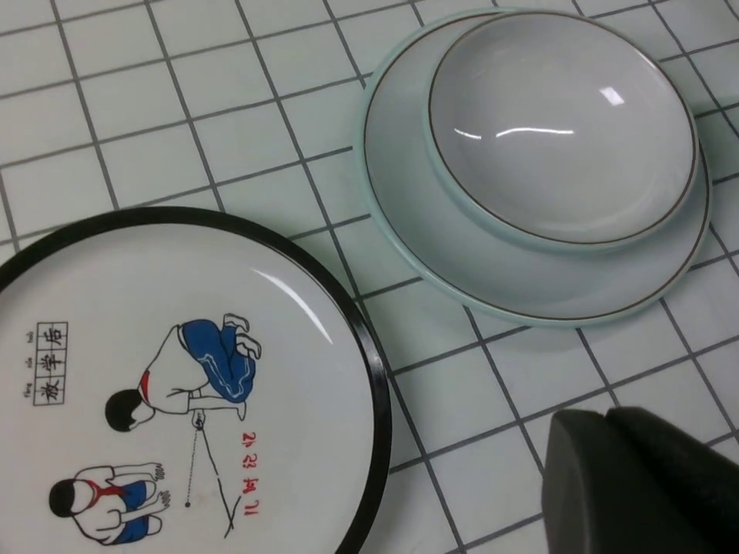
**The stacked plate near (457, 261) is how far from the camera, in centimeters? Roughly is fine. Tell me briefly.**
Roughly 33 cm.

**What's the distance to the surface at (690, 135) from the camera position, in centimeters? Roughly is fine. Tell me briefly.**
Close to 34 cm.

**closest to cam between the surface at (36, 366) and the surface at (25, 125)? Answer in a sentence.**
The surface at (36, 366) is nearer the lens.

